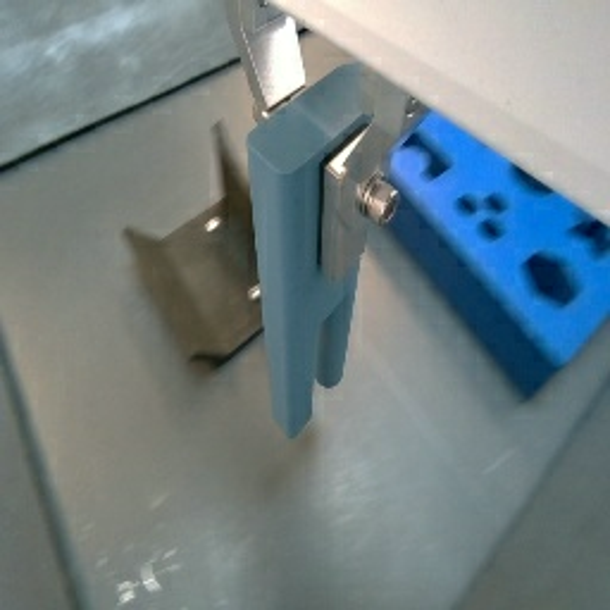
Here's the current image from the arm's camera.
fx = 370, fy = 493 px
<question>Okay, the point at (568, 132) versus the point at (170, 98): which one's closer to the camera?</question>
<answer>The point at (568, 132), it seems.</answer>
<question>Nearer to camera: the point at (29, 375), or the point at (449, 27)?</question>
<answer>Closer: the point at (449, 27)</answer>
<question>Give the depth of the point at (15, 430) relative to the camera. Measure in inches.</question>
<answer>That's 10.7 in.</answer>
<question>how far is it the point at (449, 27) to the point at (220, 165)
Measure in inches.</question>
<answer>The distance is about 12.1 in.</answer>
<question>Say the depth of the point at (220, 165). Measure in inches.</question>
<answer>13.8 in or so.</answer>
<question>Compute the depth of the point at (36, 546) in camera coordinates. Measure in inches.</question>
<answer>Estimated at 9.3 in.</answer>
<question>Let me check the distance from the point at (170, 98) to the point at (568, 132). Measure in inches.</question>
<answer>Around 19.2 in.</answer>
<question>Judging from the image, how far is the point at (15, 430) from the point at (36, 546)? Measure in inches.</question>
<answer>Just about 2.8 in.</answer>
